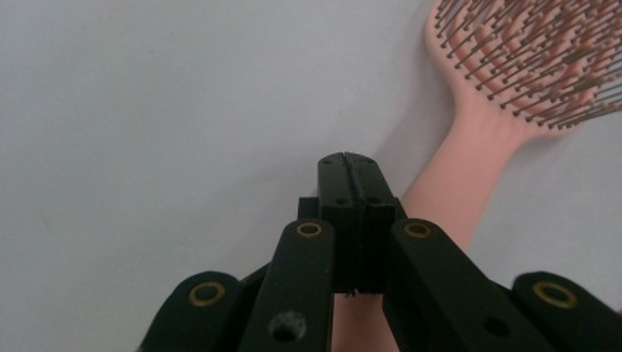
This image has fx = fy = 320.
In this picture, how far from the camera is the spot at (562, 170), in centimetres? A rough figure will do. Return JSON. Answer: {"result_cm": 12}
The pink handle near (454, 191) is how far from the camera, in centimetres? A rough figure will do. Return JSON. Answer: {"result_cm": 10}
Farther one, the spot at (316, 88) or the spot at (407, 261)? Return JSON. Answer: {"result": "spot at (316, 88)"}
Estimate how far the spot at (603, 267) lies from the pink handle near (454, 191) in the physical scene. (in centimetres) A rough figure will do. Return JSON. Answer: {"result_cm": 8}
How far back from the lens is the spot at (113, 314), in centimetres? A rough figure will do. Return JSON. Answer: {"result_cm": 11}
